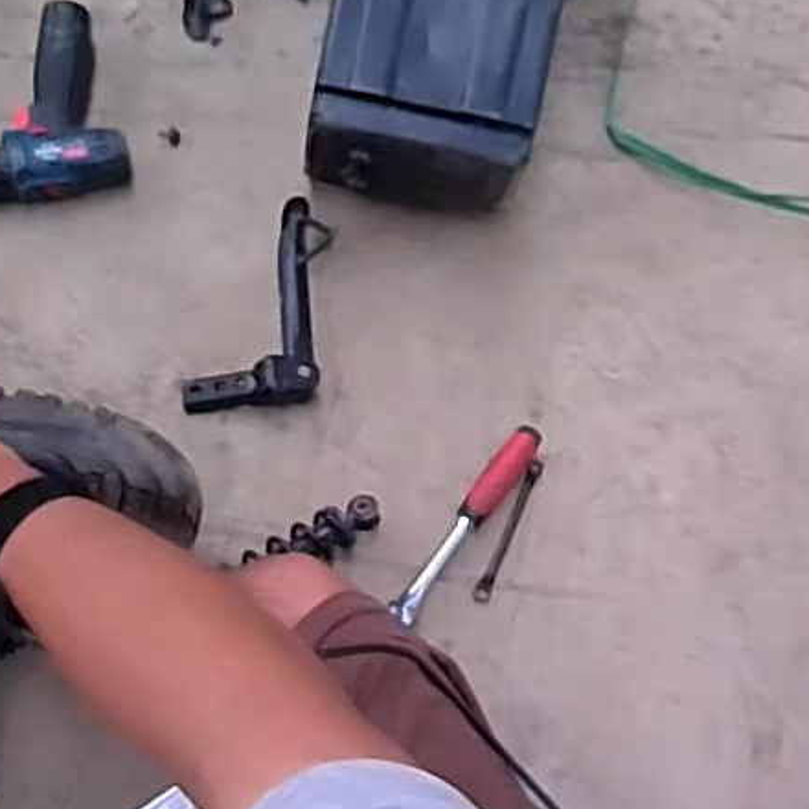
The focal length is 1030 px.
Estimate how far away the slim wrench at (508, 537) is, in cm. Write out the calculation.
Opposite edges: (537, 458), (478, 602)
Real size parallel to the image plane: about 13.7 cm
Size in pixels = sqrt((537 - 478)^2 + (602 - 458)^2) = 156 px
Depth = focal length * real size / size in pixels = 1030 * 13.7 / 156 = 90.5 cm
